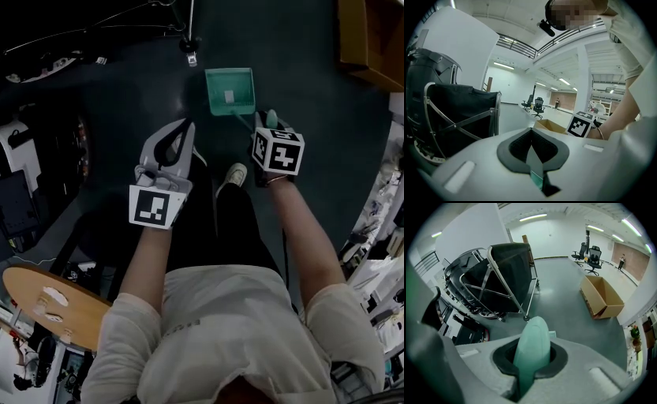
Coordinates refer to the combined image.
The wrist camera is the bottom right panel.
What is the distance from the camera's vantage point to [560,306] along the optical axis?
2.680 ft

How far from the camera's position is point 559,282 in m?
1.19

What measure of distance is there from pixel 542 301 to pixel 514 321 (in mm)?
534

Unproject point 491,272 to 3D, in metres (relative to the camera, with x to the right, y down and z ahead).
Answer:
(-0.225, -0.178, 0.266)

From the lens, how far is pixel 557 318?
721 millimetres

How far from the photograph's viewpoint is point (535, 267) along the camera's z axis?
0.95 meters

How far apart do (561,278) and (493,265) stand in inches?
56.96

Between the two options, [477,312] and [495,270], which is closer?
[495,270]

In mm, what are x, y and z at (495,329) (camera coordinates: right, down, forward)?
(-584, 395, 811)

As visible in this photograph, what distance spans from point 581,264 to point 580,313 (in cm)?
321.2

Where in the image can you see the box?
(602, 297)

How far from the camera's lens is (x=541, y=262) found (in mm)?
2454

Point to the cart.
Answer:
[504, 277]

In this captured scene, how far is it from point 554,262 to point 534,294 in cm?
220.5

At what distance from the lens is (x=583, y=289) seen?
74.4cm

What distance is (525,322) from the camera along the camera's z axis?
2.643 ft

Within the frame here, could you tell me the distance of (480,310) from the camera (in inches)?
32.84

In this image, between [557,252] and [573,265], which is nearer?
[573,265]

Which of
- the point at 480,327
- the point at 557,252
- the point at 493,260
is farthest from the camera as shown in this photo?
the point at 557,252
